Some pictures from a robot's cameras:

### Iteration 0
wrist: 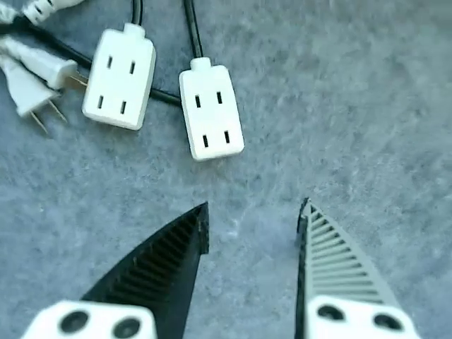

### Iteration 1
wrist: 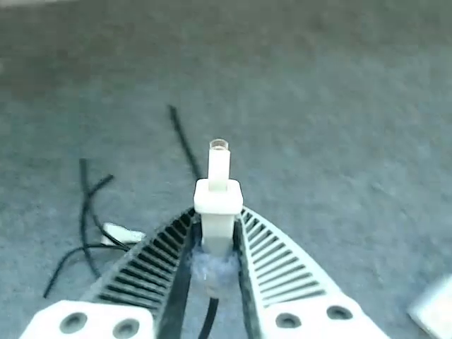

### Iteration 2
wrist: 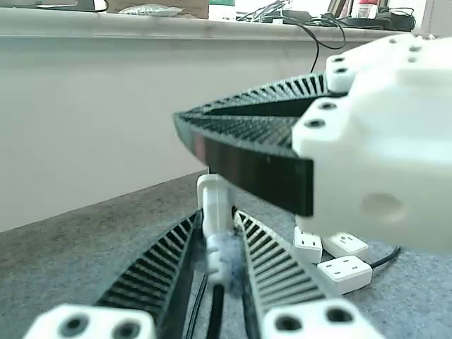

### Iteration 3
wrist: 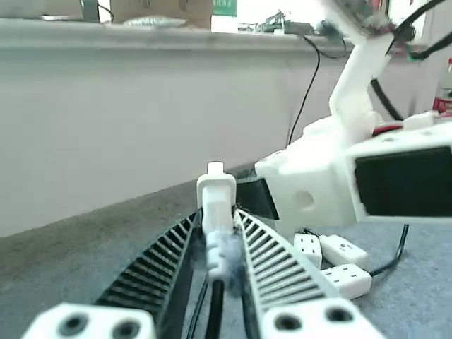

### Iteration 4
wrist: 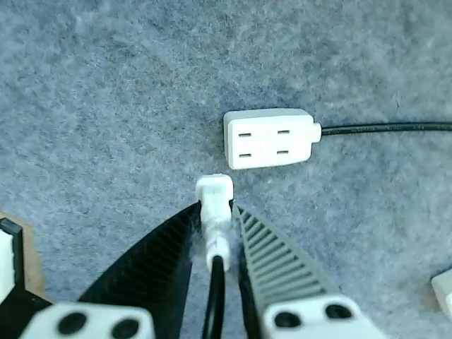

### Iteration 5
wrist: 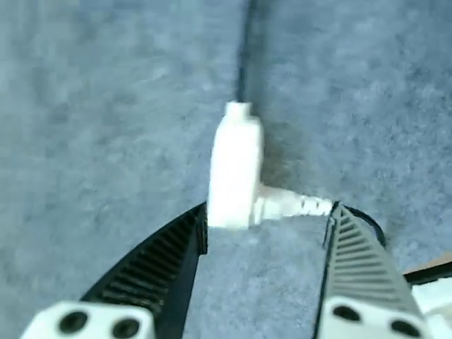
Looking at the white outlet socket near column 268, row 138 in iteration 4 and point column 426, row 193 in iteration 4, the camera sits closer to the white outlet socket near column 268, row 138 in iteration 4.
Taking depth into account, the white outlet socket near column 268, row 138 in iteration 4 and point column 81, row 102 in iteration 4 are 4.3 in apart.
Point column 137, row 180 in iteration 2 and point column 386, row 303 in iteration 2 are 14.9 in apart.
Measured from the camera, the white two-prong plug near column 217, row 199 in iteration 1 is 4.3 in away.
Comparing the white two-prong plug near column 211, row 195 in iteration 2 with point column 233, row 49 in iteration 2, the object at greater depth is point column 233, row 49 in iteration 2.
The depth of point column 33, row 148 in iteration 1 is 14.2 in.
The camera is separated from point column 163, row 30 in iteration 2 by 16.9 in.
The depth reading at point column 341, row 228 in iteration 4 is 9.1 in.
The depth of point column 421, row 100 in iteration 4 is 7.6 in.
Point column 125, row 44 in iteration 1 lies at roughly 14.6 in from the camera.
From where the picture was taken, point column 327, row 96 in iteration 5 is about 6.1 in away.
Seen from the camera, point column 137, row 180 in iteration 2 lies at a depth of 20.2 in.
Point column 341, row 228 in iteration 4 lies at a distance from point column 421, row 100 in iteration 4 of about 3.9 in.
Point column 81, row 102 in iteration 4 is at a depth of 7.3 in.
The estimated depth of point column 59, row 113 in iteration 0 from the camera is 7.5 in.
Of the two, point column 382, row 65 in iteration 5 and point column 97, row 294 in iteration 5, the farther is point column 382, row 65 in iteration 5.
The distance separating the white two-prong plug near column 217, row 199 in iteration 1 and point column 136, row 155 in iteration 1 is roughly 9.8 in.
